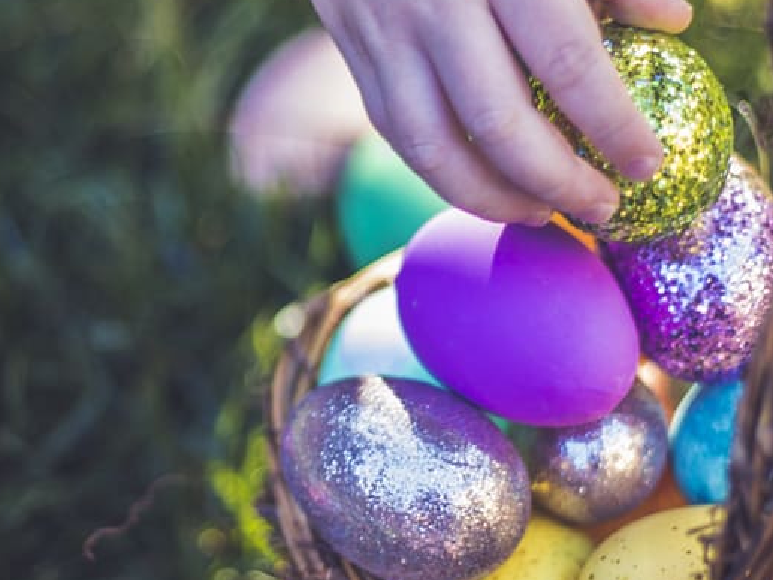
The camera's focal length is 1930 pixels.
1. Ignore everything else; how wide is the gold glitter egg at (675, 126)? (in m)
0.042
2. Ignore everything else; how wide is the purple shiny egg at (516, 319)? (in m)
0.041
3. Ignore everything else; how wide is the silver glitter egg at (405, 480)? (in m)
0.041
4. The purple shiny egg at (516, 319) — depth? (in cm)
40.6
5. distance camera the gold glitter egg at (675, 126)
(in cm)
39.6
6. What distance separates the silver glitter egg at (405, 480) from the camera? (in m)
0.397
